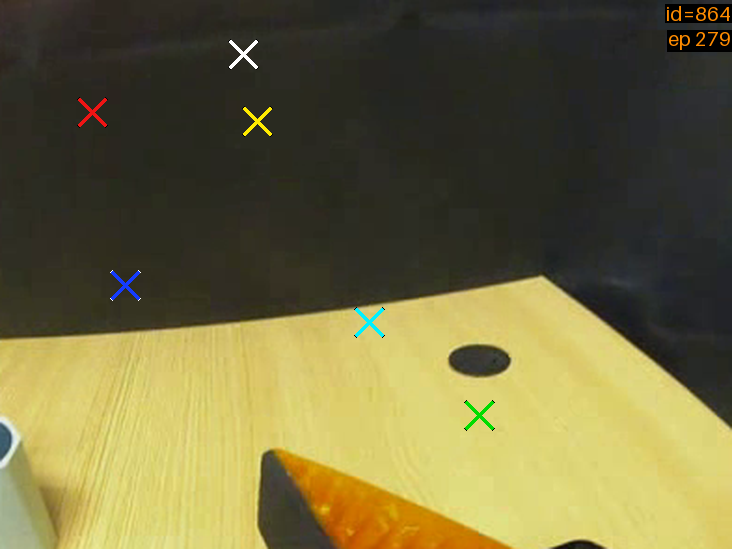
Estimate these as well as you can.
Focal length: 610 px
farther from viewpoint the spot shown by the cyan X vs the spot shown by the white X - The spot shown by the cyan X
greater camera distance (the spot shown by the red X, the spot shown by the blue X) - The spot shown by the blue X
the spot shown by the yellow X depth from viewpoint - 48.5 cm
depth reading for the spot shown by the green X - 42.7 cm
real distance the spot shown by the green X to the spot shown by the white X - 35.3 cm
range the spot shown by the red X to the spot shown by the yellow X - 13.7 cm
